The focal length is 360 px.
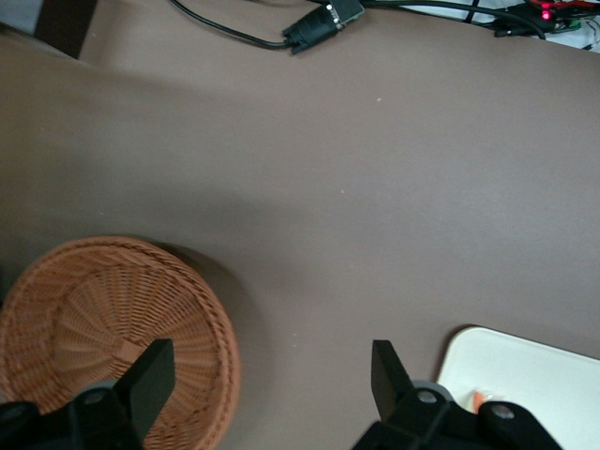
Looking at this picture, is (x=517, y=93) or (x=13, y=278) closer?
(x=517, y=93)

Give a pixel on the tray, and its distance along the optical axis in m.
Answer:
(524,365), 0.424 m

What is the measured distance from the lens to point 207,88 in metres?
0.434

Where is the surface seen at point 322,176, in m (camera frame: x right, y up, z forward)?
(0.023, 0.063, 0.430)

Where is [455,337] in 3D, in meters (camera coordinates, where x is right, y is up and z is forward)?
(0.179, -0.125, 0.424)

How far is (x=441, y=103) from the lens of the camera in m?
0.414

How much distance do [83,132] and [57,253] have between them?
15.5 centimetres

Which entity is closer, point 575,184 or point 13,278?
point 575,184

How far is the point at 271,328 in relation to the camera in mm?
449

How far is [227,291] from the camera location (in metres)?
0.449

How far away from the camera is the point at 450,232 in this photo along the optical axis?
423 millimetres

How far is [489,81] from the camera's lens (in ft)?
1.338

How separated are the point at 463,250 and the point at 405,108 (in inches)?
7.03

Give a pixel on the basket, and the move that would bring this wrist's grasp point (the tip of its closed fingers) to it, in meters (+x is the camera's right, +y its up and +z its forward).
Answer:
(112,329), offset (-0.223, -0.071, 0.285)

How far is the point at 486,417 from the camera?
9.5 centimetres

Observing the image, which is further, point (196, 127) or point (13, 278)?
point (13, 278)

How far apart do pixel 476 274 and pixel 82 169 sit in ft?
1.635

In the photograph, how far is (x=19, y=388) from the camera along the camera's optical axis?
43.3 centimetres

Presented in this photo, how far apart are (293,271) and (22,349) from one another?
0.340 m
